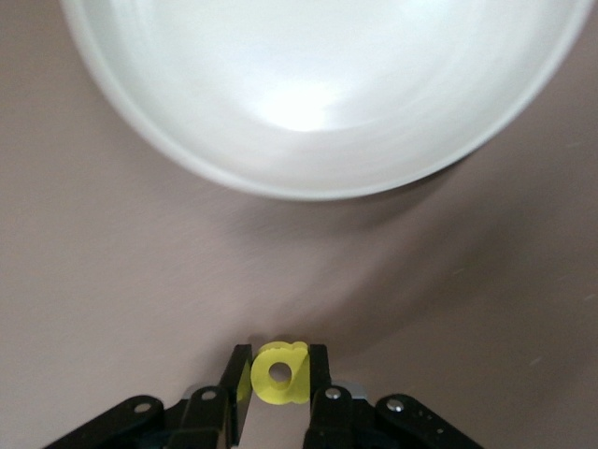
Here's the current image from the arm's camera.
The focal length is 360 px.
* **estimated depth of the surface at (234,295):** 17.0cm
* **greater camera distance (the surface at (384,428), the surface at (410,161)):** the surface at (410,161)
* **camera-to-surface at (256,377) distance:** 15.1cm
